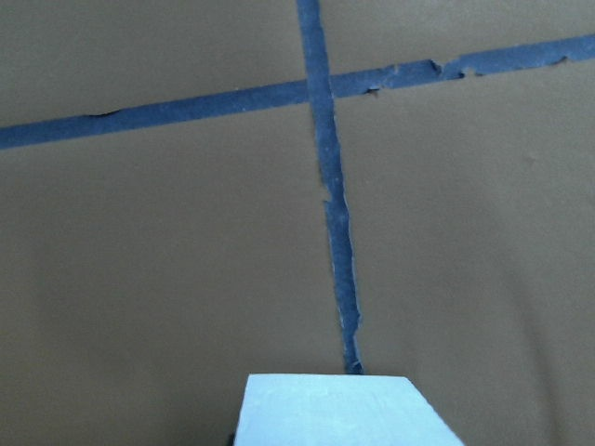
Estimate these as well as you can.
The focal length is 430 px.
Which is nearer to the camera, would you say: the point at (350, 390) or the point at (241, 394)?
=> The point at (350, 390).
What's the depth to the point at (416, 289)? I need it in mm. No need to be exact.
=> ~174 millimeters.
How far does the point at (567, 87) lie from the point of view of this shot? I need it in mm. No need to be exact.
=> ~171 millimeters.
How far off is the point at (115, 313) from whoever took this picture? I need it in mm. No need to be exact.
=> ~185 millimeters.
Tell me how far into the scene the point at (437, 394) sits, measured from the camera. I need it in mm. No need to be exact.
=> ~172 millimeters.
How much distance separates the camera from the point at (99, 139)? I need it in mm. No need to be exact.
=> ~188 millimeters.
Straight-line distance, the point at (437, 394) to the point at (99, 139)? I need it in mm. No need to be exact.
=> ~178 millimeters.
